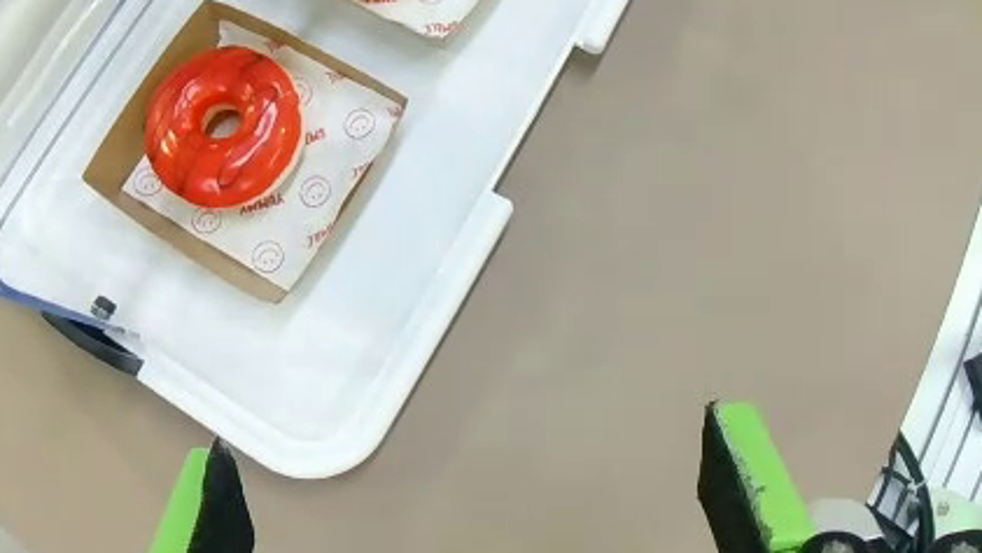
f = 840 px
[request] width of the red-glazed donut at pixel column 234, row 171, in millimetres? Digits only.
[reply] 87
[request] So how far away from us is the cardboard box at pixel column 120, row 150 in this picture, in millimetres? Digits only.
[reply] 465
[request] How far away does the red-glazed donut at pixel column 234, row 171 sit from the point where this was shot, in millimetres? Digits only.
[reply] 444
